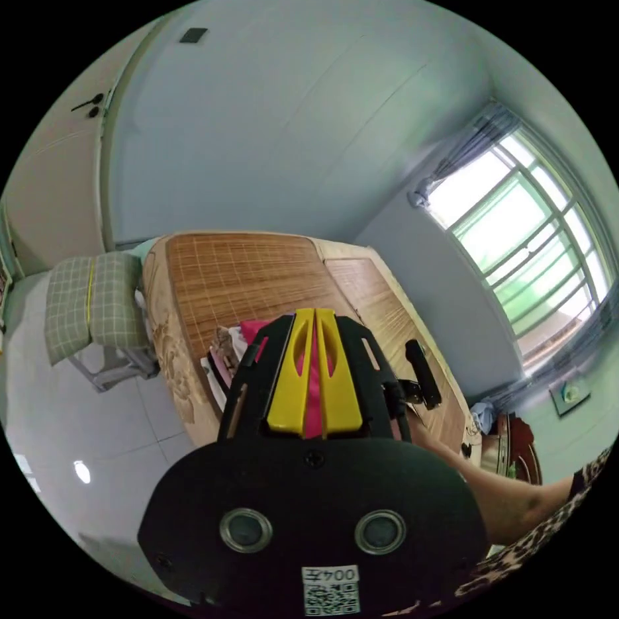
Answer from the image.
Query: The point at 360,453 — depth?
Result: Relative to the camera, the point at 360,453 sits at a depth of 0.045 m.
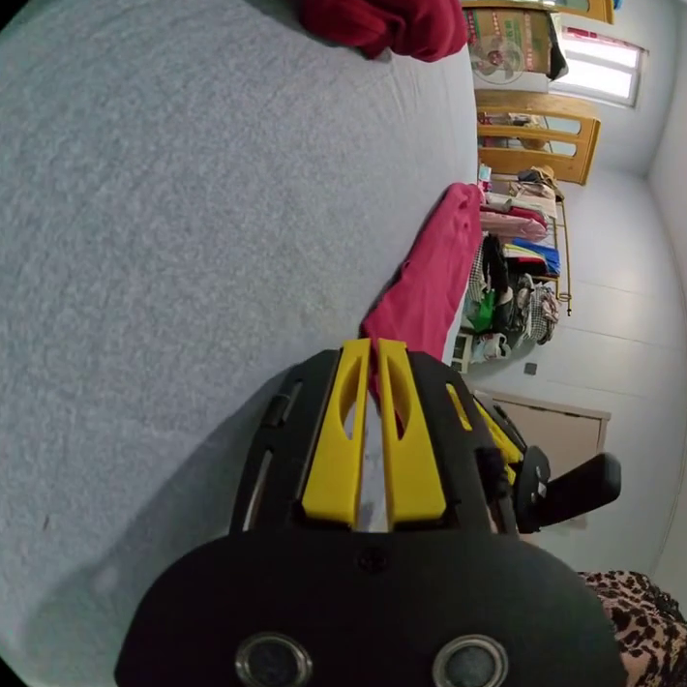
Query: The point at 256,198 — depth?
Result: Relative to the camera, the point at 256,198 sits at a depth of 0.102 m.
